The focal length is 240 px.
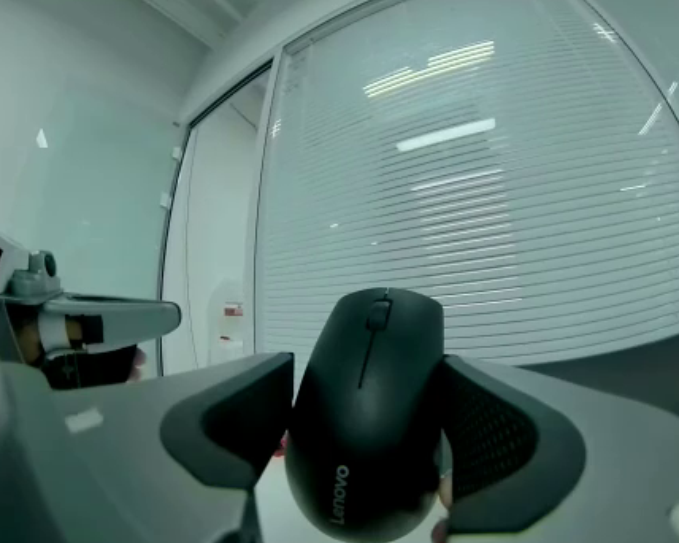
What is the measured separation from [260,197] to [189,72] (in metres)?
1.694

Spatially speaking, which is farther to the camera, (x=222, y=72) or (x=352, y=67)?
(x=222, y=72)

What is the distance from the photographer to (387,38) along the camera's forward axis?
578 mm

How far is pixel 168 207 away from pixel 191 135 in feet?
1.762

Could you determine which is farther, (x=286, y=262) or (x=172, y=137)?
(x=172, y=137)

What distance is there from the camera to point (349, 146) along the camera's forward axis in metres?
0.610

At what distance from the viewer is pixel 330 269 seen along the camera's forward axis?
0.606 meters

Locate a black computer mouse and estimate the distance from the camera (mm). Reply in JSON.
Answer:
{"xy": [367, 416], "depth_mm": 91}

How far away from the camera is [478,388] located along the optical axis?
3.08 inches

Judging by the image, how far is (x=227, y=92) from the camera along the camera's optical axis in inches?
44.70

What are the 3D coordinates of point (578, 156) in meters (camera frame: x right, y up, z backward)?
(0.472, 0.218, -0.305)

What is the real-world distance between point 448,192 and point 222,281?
6.026 ft

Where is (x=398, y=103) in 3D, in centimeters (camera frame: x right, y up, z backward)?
(15.2, 44.8, -53.6)

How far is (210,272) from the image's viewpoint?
5.961 feet

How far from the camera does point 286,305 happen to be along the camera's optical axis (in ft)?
2.228

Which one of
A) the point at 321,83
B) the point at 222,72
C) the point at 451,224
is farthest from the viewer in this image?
the point at 222,72

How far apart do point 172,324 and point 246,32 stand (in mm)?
1986

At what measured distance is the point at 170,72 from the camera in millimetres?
1251
